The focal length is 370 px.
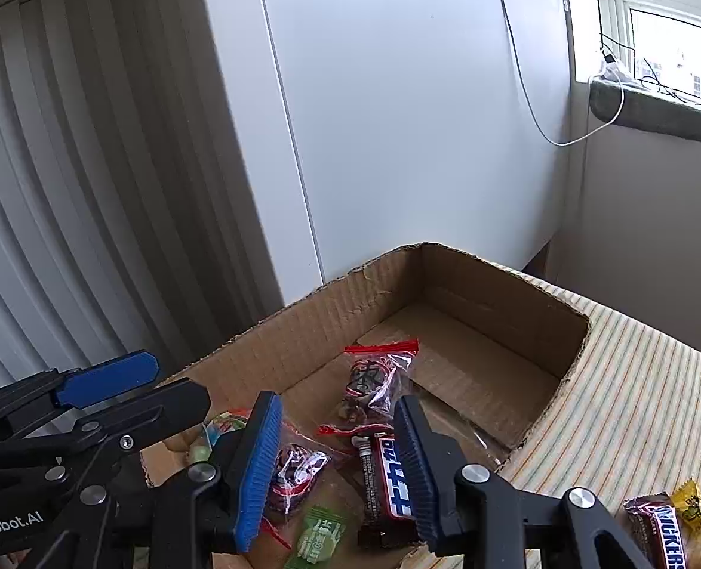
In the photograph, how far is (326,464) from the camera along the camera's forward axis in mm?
194

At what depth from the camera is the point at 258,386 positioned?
24.8cm

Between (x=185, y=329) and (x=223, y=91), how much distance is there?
9.94 inches

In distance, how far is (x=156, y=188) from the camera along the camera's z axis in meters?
0.28

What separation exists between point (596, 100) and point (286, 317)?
66.2 cm

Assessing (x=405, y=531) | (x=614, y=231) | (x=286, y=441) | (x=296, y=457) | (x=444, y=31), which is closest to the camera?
(x=405, y=531)

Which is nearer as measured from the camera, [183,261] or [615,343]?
[615,343]

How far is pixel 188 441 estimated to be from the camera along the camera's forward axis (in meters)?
0.22

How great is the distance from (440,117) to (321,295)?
0.20 meters

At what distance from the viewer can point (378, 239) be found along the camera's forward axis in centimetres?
30.8

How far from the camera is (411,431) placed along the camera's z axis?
0.312ft

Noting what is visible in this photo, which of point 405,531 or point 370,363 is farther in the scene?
point 370,363

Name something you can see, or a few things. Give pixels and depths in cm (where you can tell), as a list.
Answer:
- yellow candy (692, 502)
- striped table (642, 374): 22.3 cm
- green wrapped candy (317, 544): 15.8 cm
- cardboard box (283, 345): 25.4 cm

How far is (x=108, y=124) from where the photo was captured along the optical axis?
23.1cm

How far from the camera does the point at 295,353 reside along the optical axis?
0.859ft

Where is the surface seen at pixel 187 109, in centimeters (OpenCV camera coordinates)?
(-11.0, -12.4, 21.7)

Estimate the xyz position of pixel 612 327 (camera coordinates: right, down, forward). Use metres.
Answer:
(0.237, 0.034, 0.269)

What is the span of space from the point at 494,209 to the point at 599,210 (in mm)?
355
